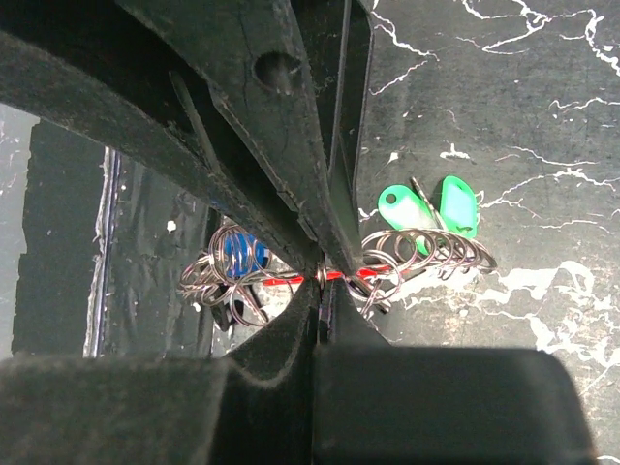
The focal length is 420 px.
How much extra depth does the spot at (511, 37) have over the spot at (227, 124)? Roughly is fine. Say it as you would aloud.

Fourteen centimetres

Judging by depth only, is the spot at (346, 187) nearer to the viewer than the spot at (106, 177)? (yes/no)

Yes

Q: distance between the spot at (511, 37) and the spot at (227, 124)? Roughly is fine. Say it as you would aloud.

Twenty-one centimetres

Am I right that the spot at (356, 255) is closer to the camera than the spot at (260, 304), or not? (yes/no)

Yes

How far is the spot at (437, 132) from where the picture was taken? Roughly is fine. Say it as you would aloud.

Twenty-four centimetres

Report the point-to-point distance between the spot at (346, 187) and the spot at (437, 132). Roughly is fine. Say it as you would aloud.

Fourteen centimetres

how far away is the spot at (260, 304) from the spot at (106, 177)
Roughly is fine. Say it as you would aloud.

Twelve centimetres

